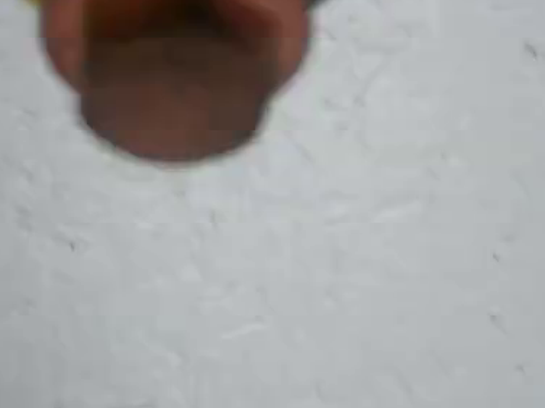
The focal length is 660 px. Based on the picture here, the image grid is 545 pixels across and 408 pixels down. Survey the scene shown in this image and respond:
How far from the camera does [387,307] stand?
30.9 cm

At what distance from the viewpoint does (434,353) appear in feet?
1.003

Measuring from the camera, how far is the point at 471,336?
0.304m

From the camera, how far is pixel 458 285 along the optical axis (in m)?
0.305

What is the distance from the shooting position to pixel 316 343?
31.2 centimetres

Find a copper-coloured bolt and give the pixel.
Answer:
(174, 47)

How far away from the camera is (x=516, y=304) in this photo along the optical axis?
0.302 metres

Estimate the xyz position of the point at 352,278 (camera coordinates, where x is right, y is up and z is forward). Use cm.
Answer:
(3.6, -3.4, 31.1)

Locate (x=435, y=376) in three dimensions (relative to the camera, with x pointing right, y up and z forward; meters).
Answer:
(0.070, -0.075, 0.305)

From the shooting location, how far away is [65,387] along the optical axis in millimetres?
326

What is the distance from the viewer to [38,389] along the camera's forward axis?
32.8cm
